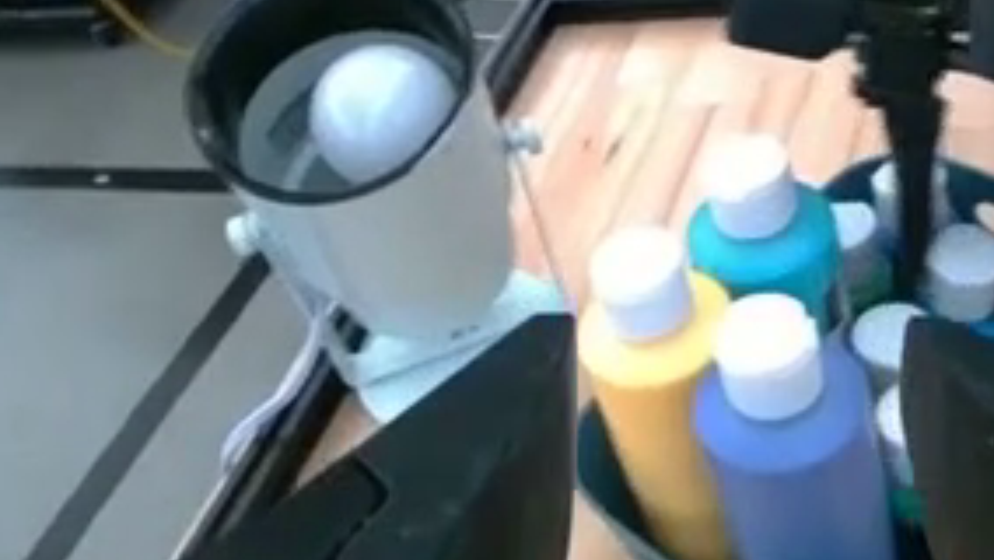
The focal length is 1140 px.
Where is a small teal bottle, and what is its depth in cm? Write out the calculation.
Pixel: (761, 225)
Endpoints: (702, 204), (834, 239)
Apparent size = √((834 − 702)² + (239 − 204)²) = 137 px
Real size ≈ 4.3 cm
Depth = focal length × real size / apparent size = 1140 × 4.3 / 137 = 35.8 cm
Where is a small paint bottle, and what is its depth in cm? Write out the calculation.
Pixel: (785, 411)
Endpoints: (721, 493), (878, 460)
Apparent size = √((878 − 721)² + (493 − 460)²) = 160 px
Real size ≈ 4.5 cm
Depth = focal length × real size / apparent size = 1140 × 4.5 / 160 = 32.1 cm
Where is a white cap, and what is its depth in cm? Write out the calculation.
Pixel: (768, 337)
Endpoints: (768, 295), (768, 418)
Apparent size = 418 − 295 = 123 px
Real size ≈ 3.3 cm
Depth = focal length × real size / apparent size = 1140 × 3.3 / 123 = 30.6 cm
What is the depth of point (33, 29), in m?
3.070
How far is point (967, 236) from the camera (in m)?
0.388
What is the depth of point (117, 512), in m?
1.699
